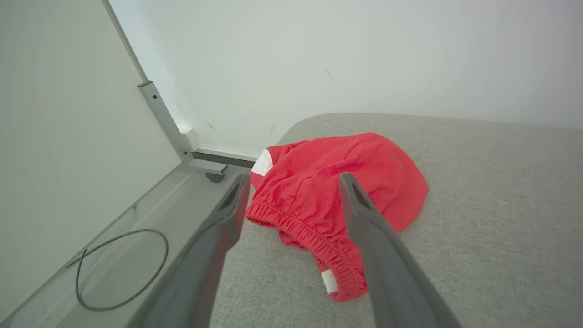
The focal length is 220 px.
* **the metal frame bar at [164, 123] distance from viewpoint:** 28.7 inches
* **the pale wall at [364, 54] z distance from camera:** 18.2 inches
* **range to the spot at pixel [177, 192]:** 34.7 inches
* **the spot at pixel [181, 81] camera distance:** 26.5 inches
